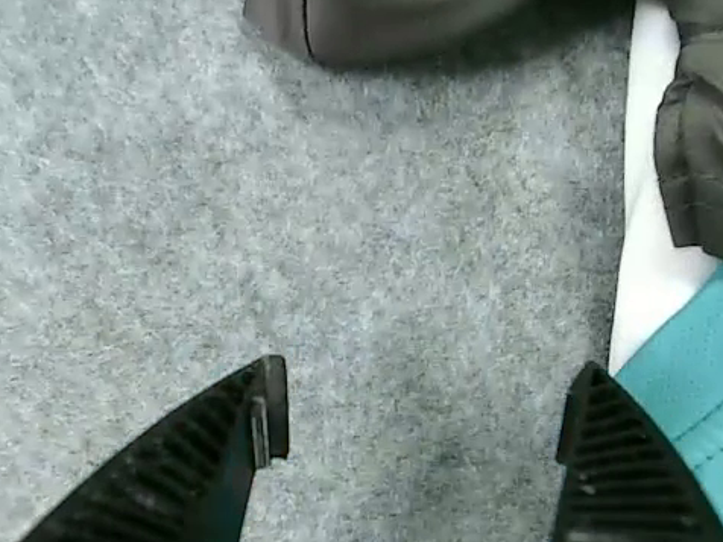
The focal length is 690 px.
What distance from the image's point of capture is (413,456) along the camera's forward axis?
6.82 inches

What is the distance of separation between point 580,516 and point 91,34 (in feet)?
0.472

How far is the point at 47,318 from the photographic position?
165 millimetres

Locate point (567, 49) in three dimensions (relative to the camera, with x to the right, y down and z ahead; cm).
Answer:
(4.8, -5.2, 16.6)

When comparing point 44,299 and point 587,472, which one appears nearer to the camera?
point 587,472

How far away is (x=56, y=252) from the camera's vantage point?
6.44 inches

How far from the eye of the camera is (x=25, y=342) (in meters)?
0.165

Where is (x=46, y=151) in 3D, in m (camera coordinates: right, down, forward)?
(-0.076, -0.029, 0.161)

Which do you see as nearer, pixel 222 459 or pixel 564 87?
pixel 222 459

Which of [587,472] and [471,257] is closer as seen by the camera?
[587,472]

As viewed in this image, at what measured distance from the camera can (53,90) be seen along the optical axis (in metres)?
0.160

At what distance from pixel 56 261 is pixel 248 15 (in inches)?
2.95

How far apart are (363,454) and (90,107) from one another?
0.353 ft

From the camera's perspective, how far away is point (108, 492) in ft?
0.300

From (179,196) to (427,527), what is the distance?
0.102 metres

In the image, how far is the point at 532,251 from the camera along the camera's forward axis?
6.67 inches

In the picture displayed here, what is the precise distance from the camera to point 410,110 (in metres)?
0.165

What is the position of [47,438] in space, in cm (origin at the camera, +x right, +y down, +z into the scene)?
(-7.8, 4.2, 16.8)

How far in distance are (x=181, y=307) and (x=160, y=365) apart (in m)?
0.015

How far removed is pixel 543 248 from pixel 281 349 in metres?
0.068

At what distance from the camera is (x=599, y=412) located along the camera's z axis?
0.372 feet
